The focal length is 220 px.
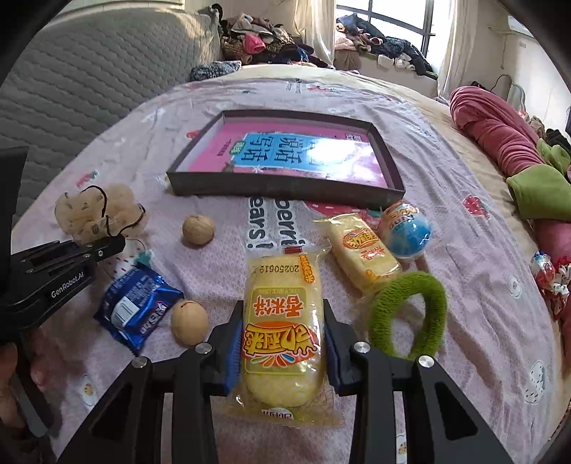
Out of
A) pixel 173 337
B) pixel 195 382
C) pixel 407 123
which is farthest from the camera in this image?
pixel 407 123

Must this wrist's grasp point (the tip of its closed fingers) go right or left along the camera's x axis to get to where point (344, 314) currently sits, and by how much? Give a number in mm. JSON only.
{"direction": "right", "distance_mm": 46}

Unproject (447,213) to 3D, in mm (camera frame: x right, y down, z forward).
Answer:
(232, -51, 244)

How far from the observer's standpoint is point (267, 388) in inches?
2.99

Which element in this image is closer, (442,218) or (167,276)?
(167,276)

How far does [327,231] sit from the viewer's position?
0.195 m

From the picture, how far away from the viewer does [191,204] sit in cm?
24.7

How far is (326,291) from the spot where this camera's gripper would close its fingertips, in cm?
5.6

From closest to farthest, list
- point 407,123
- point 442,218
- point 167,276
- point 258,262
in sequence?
point 258,262
point 167,276
point 442,218
point 407,123

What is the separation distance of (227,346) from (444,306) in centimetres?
15.3

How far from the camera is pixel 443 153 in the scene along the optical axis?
36.8 cm

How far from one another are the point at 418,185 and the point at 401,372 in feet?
1.006

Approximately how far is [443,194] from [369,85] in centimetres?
95.8

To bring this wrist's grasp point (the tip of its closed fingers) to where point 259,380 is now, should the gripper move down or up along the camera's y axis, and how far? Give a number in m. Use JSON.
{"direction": "down", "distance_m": 0.017}

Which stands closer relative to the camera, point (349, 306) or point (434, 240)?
point (349, 306)

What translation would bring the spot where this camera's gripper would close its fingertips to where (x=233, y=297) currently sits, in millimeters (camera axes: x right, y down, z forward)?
(-42, 2, 42)

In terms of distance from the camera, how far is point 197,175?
9.44 inches

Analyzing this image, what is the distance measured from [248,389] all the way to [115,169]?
416mm

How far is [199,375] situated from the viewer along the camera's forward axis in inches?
2.41

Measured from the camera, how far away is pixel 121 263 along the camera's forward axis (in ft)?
0.590

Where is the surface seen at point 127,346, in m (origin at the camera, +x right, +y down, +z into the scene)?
(-0.129, 0.080, 0.134)

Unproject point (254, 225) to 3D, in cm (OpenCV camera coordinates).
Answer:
(-3.0, -2.5, 22.8)

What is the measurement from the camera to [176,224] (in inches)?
8.83

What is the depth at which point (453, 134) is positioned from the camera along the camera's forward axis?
1.674 ft

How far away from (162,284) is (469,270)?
0.321 meters

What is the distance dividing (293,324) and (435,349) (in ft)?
0.406

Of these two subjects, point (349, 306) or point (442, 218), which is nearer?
point (349, 306)
